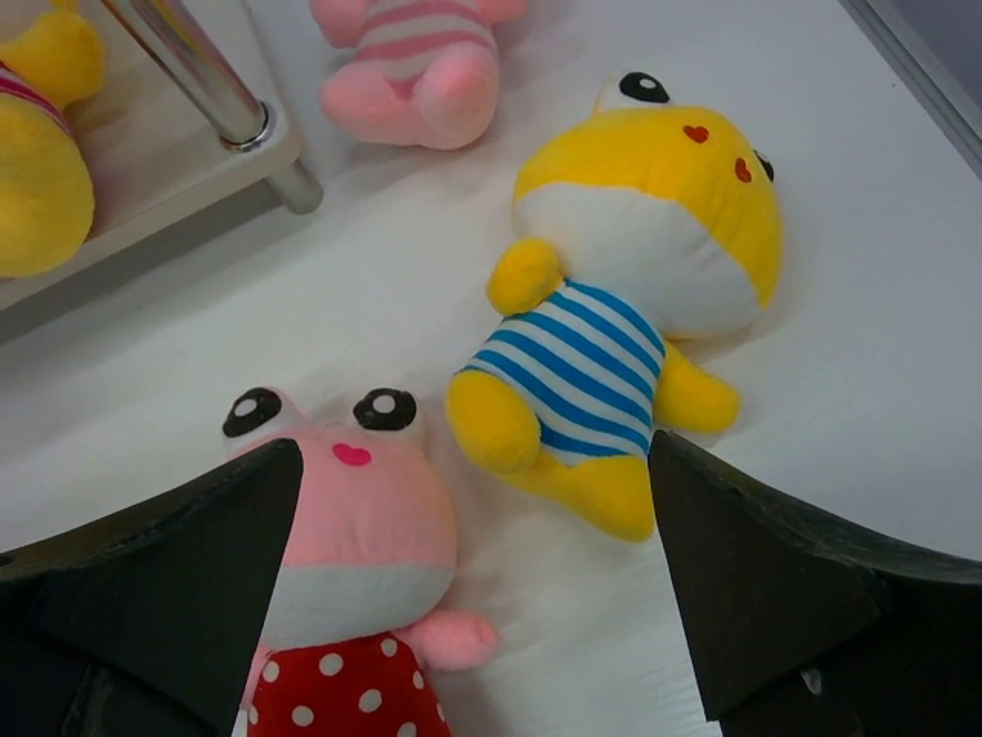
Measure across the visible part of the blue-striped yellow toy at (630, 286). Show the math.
True size ≈ 16.9 cm
Endpoints: (559, 501), (690, 106)
Apparent size = √((690 − 559)² + (501 − 106)²) = 416 px
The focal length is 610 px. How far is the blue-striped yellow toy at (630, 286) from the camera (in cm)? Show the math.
Distance = focal length × true size / apparent size = 610 × 16.9 / 416 = 24.8 cm
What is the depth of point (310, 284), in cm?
34.3
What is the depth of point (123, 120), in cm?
31.2
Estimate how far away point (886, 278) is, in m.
0.292
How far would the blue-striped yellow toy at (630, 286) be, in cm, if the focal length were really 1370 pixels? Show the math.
Distance = focal length × true size / apparent size = 1370 × 16.9 / 416 = 55.7 cm
